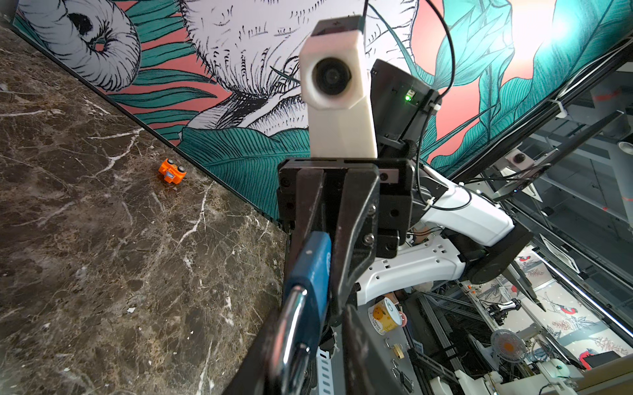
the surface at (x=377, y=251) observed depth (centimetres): 16.9
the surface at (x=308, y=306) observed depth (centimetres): 8.4
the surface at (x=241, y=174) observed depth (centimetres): 63.2
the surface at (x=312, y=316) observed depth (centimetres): 8.5
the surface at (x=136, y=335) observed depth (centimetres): 25.8
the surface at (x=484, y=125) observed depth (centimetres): 60.0
